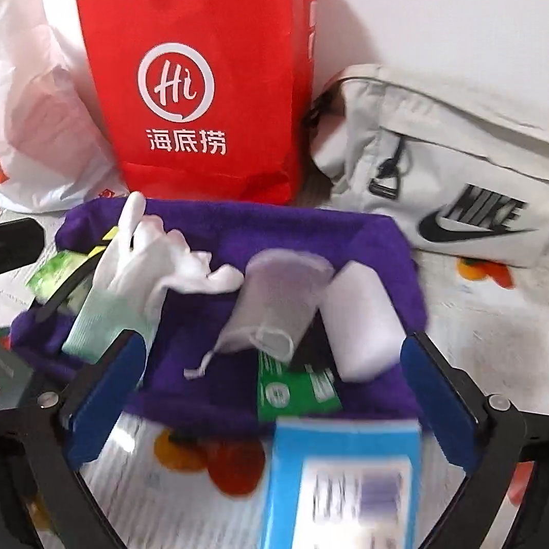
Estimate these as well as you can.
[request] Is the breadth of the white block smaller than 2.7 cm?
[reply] No.
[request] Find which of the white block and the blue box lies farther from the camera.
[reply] Checking the white block against the blue box, the farther from the camera turns out to be the white block.
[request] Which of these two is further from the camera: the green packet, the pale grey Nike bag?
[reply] Comparing the pale grey Nike bag and the green packet, the more distant object is the pale grey Nike bag.
